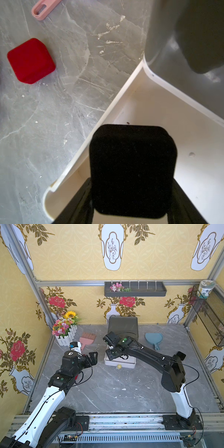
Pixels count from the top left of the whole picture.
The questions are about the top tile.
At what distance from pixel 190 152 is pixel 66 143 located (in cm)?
20.1

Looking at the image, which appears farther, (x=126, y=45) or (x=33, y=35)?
(x=33, y=35)

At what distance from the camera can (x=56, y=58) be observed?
0.802 ft

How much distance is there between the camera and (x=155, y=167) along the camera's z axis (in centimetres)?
6.8

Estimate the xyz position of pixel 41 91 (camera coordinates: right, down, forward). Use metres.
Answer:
(-0.126, -0.034, 0.248)

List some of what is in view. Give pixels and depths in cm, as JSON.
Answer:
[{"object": "pulled-out white drawer", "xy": [207, 145], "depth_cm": 12.9}]

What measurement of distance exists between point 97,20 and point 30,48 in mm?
121

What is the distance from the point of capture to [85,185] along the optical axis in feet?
0.27

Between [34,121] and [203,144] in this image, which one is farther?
[34,121]

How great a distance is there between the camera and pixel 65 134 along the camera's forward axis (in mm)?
239

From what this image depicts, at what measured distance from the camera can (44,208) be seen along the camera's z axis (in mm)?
99

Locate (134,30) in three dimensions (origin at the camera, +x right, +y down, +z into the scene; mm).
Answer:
(42, -136, 223)

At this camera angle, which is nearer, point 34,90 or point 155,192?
point 155,192

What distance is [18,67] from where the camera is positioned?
0.23m

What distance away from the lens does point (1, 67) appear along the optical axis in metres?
0.26

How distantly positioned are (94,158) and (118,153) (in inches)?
0.53

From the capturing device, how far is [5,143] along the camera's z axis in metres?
0.26

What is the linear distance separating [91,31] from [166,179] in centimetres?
24.9
